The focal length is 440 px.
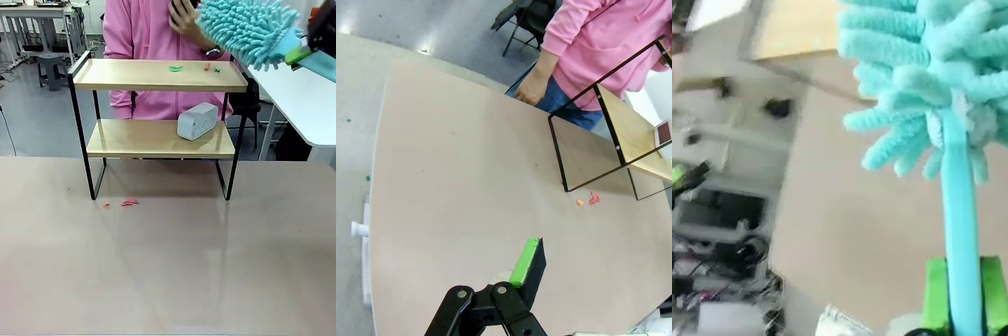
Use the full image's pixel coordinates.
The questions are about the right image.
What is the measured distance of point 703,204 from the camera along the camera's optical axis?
7.513ft

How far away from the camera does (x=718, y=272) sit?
223.7 centimetres

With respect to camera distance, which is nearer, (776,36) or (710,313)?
(776,36)

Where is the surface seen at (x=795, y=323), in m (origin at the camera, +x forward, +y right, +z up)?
(2.136, -0.239, -0.775)

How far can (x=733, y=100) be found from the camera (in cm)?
311.8

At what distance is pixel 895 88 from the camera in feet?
0.433

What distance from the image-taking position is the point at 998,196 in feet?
1.963

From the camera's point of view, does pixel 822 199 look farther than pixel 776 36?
Yes

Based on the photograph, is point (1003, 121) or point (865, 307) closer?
point (1003, 121)

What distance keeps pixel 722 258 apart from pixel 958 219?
2.282 m

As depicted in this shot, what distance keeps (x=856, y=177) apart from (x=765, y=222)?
1713mm

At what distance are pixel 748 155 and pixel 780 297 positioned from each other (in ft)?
3.063

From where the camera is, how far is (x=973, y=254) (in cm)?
12.0

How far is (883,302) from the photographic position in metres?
0.731

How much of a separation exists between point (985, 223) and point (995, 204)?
30 millimetres

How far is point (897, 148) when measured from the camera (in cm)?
14.7

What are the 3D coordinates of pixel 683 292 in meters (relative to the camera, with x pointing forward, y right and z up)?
(2.102, -0.806, -0.621)
